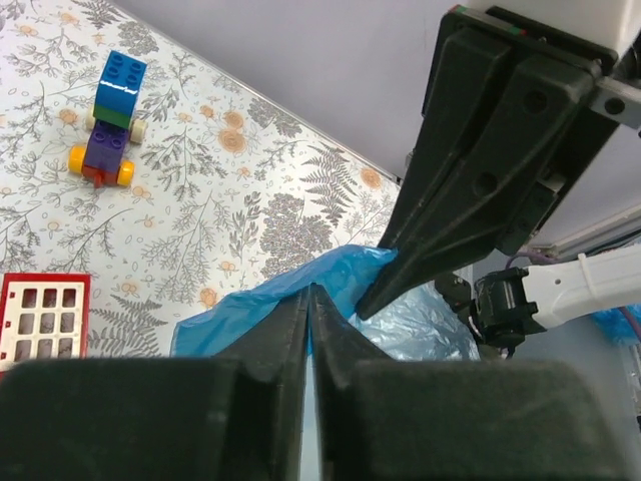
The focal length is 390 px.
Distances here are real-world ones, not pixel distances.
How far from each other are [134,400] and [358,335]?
0.220 feet

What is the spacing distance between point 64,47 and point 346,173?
0.416m

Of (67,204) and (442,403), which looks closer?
(442,403)

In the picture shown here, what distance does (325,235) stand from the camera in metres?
0.553

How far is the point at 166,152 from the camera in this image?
19.27 inches

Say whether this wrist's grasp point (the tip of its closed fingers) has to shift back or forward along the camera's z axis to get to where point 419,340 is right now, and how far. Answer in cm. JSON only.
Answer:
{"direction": "forward", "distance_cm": 4.1}

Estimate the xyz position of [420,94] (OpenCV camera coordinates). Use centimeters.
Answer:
(16.6, -23.0, 60.4)

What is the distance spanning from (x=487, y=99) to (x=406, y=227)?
5.9 centimetres

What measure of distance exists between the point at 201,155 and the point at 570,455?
0.528 meters

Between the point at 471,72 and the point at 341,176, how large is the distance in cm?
48.5

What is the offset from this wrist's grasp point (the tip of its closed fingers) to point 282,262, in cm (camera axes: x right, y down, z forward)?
(-3.6, 0.5, 35.1)

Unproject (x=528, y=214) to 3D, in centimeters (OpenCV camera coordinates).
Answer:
(9.8, -1.3, 17.7)

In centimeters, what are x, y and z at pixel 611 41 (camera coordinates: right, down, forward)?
(9.9, -6.7, 12.8)

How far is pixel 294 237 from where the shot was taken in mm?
527

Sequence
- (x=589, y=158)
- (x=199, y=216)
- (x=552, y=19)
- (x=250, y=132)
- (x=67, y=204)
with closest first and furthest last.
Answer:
(x=552, y=19)
(x=589, y=158)
(x=67, y=204)
(x=199, y=216)
(x=250, y=132)

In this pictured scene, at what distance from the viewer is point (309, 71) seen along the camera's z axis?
24.18 inches

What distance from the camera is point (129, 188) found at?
0.445 meters

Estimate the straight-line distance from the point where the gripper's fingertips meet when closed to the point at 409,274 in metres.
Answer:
0.054

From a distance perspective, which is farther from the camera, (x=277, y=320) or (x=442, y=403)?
(x=277, y=320)

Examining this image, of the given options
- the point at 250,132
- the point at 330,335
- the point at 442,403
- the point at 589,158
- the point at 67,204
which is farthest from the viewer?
the point at 250,132

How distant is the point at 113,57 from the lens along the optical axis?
35.4cm

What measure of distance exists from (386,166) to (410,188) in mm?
568

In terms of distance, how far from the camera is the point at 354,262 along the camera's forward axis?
16.5cm

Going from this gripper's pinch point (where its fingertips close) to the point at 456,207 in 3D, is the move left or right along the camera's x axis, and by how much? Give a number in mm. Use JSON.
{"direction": "right", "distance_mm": 60}

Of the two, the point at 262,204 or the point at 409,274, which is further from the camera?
the point at 262,204

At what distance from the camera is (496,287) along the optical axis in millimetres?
490

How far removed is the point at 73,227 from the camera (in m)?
0.396
